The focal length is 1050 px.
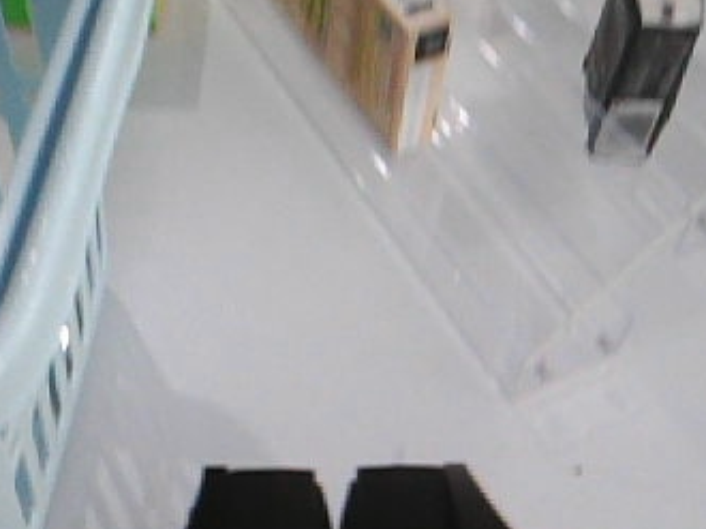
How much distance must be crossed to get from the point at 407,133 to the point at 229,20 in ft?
0.441

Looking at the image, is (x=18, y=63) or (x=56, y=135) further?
(x=18, y=63)

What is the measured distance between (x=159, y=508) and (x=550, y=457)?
0.515 feet

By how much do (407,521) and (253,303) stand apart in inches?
14.27

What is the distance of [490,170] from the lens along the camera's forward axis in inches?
20.37

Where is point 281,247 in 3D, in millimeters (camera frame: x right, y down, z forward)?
(-33, -8, 483)

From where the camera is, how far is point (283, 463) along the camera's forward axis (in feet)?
1.378

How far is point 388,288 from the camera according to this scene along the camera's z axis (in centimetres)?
47.3

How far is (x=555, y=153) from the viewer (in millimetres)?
527

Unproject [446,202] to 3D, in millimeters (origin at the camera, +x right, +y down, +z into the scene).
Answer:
(44, -30, 504)

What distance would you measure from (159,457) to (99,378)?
0.045 metres

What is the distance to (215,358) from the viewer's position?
0.446 metres

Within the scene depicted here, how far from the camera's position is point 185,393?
43.5cm

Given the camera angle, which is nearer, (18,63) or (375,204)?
(18,63)

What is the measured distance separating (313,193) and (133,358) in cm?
12.0

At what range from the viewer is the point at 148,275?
0.468 metres

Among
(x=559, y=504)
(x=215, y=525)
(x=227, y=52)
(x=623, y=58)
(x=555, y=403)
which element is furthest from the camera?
(x=227, y=52)

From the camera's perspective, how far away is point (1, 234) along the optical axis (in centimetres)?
24.8

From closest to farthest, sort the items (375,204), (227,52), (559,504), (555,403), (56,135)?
(56,135), (559,504), (555,403), (375,204), (227,52)

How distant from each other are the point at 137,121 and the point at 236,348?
0.467ft

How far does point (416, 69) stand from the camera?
1.532 feet

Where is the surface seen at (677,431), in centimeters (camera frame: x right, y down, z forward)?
(13.3, 6.8, 43.9)

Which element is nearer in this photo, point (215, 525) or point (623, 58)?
point (215, 525)
